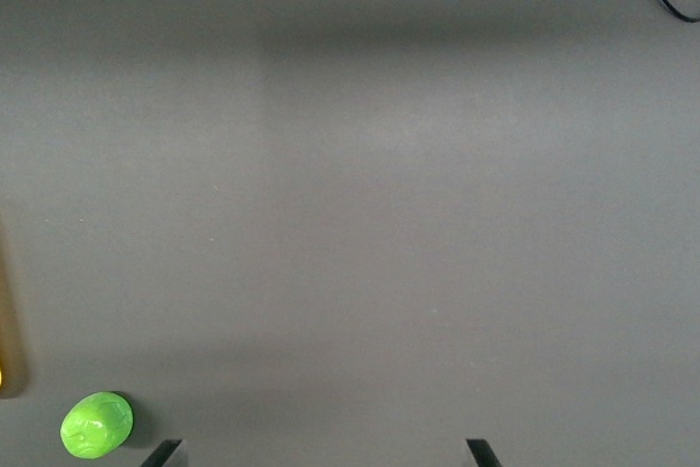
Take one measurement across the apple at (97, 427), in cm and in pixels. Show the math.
True span: about 7.9 cm
Edges: (83, 398), (110, 452)
Span in pixels = sqrt((110 - 83)^2 + (452 - 398)^2) = 60 px
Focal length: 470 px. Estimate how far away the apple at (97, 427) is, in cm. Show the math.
Distance from the camera = focal length * true span / span in pixels = 470 * 7.9 / 60 = 61.9 cm
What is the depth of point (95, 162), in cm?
56.5
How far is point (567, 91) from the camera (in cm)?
54.6
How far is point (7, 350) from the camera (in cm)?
61.0
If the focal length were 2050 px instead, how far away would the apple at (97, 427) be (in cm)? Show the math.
Distance from the camera = focal length * true span / span in pixels = 2050 * 7.9 / 60 = 269.9 cm
